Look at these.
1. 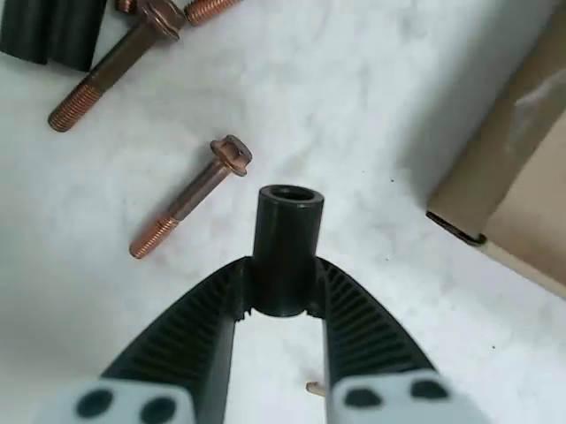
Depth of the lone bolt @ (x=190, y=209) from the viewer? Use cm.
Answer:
17.6
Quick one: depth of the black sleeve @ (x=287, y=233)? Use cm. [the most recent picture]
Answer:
11.0
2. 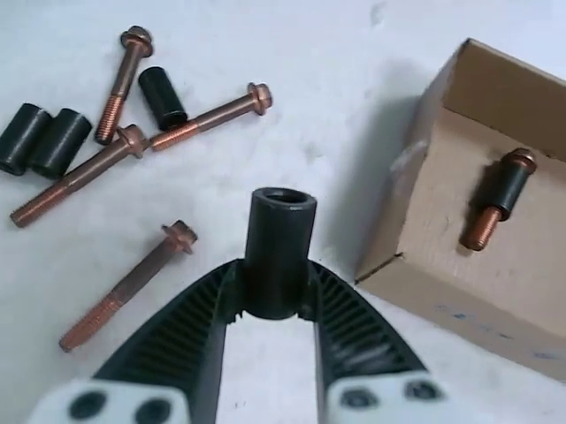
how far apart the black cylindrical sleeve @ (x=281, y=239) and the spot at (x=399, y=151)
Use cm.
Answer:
16.3
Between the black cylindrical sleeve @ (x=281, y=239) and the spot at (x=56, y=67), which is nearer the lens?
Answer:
black cylindrical sleeve @ (x=281, y=239)
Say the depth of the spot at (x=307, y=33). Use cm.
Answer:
27.8
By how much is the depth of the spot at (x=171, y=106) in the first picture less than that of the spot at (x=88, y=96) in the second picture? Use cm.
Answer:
5.9
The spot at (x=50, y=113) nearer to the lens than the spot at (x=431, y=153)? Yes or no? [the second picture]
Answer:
yes
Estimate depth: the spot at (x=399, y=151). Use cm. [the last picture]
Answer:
25.1
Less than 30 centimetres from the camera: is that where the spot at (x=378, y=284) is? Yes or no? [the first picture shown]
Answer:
yes
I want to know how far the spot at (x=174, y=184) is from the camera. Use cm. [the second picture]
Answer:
21.8
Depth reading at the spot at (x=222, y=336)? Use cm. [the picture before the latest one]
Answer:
9.6
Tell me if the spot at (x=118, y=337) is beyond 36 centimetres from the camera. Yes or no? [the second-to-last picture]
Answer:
no
